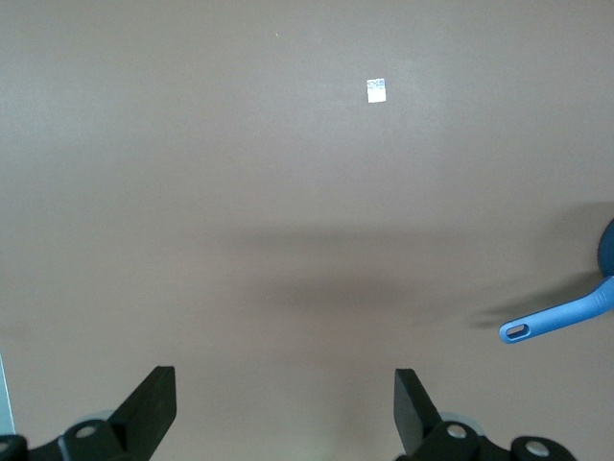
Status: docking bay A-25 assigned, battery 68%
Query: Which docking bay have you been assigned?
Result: Bay A-25.
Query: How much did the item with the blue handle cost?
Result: I can't tell its price from the photo.
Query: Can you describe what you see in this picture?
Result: I see my two black gripper fingers over a plain greyish-beige surface, with a small white tag near the top, part of a blue-handled object at the right edge, and a sliver of something pale blue at the lower left.
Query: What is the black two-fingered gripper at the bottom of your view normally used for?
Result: Grasping and holding objects.
Query: Along the optical axis, what's the offset from the small white tag located at [376, 89] to the point at [82, 306]?
Result: 12.6 cm.
